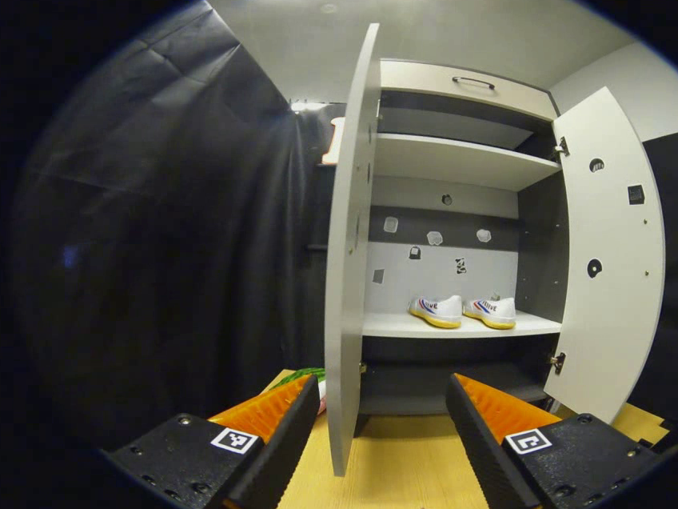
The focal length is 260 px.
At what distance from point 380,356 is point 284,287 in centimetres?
51.4

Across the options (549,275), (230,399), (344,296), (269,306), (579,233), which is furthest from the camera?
(269,306)

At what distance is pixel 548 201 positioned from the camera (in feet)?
1.557

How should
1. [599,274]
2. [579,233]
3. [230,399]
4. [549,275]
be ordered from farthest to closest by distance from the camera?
[230,399] → [549,275] → [579,233] → [599,274]

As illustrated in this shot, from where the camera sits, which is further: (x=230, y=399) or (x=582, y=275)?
(x=230, y=399)

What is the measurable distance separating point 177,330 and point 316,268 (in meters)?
0.611

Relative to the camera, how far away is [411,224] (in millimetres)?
691

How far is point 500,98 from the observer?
0.433 meters

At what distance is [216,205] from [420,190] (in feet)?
1.953

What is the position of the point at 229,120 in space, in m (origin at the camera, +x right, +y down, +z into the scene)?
(-0.361, -0.468, 0.641)

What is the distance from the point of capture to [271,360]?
0.926m

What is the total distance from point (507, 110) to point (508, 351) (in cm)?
78.9

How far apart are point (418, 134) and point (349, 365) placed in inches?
29.62

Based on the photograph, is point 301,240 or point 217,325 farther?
point 301,240

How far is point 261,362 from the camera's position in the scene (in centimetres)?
86.0

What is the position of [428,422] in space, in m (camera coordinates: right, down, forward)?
(0.201, 0.472, 0.474)

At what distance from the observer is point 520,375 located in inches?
18.37

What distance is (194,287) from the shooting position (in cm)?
60.7

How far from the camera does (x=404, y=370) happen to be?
586mm

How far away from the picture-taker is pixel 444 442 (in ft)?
1.245

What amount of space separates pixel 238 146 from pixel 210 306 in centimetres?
56.9

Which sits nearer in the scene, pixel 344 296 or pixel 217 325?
pixel 344 296

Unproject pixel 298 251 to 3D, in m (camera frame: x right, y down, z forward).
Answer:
(-0.168, -0.014, 1.044)
